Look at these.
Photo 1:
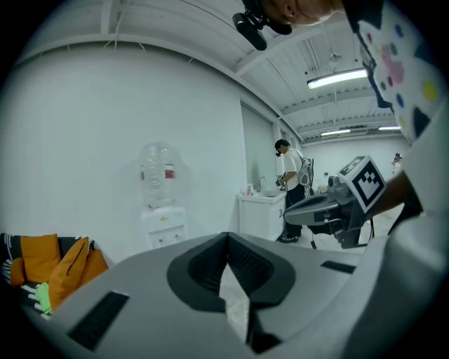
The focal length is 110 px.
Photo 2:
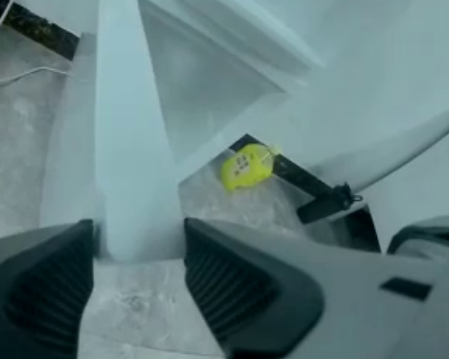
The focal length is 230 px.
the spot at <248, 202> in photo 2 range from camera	2.7 feet
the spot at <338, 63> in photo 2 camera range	0.9 feet
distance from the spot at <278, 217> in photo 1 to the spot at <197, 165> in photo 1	4.0 feet
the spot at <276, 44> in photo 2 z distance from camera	0.7 feet
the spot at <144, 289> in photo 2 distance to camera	1.5 feet
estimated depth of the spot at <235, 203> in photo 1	4.7 feet
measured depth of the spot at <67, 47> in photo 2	1.6 feet
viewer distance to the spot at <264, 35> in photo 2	0.7 feet
